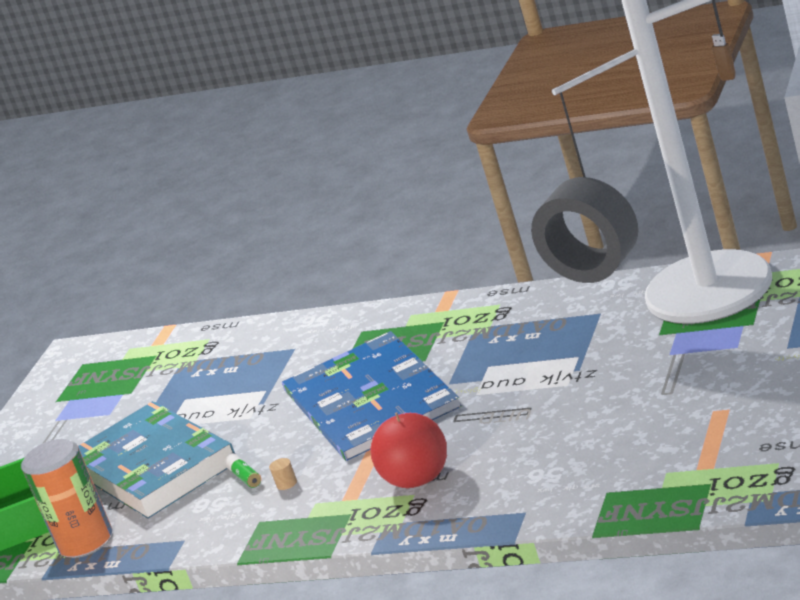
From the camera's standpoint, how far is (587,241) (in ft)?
14.249

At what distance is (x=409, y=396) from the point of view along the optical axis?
2.600 meters

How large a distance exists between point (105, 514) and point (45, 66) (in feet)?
11.429

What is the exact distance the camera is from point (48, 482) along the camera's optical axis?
97.39 inches

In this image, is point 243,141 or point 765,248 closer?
point 765,248

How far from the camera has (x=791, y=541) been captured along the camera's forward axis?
2.204 meters

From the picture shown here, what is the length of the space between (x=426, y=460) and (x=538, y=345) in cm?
29.7

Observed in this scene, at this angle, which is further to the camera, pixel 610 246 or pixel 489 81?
pixel 489 81

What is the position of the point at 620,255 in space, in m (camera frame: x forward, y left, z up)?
(2.482, -0.243, 0.049)

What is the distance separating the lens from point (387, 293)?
14.568 feet

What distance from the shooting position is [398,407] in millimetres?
2585

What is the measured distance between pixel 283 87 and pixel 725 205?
6.730ft

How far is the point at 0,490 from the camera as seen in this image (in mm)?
2672

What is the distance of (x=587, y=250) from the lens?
100.55 inches

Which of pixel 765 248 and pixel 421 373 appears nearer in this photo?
pixel 421 373

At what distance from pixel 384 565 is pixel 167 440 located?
39.9 cm

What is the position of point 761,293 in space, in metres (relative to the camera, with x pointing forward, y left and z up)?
(2.586, -0.415, 0.007)
